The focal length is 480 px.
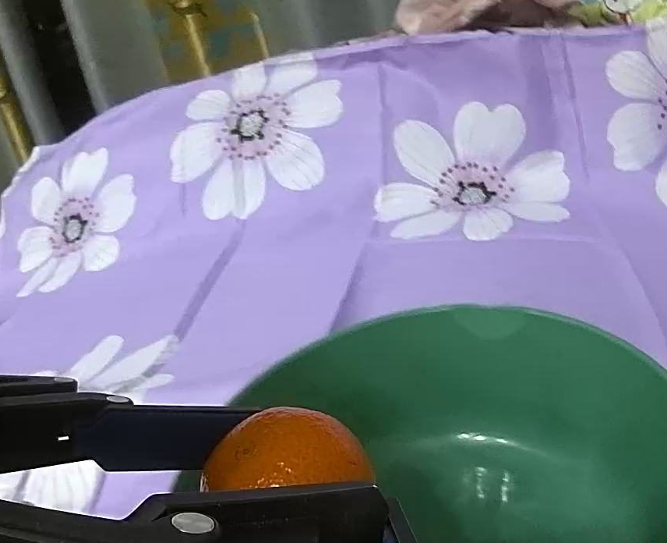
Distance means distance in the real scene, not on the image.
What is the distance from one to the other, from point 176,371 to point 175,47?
92.1cm

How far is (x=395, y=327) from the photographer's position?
233 mm

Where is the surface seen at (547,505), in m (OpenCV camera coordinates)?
(0.104, 0.103, 0.190)

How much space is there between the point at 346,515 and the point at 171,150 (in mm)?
655

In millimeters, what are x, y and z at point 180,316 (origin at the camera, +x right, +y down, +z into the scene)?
(-148, 40, 448)

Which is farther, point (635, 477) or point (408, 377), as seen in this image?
point (408, 377)

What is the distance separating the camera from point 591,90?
514 millimetres

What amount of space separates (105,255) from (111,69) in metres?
0.607

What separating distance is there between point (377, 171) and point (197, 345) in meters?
0.327

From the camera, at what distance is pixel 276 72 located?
645 millimetres

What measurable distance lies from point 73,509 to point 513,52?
2.087ft

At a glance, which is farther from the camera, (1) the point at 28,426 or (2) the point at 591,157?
(2) the point at 591,157

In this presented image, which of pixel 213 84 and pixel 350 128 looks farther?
pixel 213 84

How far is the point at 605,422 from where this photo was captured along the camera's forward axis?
0.185 metres

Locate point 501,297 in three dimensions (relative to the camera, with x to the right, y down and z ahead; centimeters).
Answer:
(13.3, 1.6, 36.6)

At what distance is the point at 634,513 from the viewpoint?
6.28 inches

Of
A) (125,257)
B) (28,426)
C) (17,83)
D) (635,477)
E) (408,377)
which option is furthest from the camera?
(17,83)

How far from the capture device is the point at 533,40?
0.508 metres

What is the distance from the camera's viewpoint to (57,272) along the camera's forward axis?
660mm

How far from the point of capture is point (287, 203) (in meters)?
0.613

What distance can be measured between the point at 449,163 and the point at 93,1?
0.920 m

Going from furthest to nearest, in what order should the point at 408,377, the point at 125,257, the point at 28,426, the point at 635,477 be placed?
the point at 125,257 > the point at 408,377 > the point at 635,477 > the point at 28,426

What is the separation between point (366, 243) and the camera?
0.499 metres
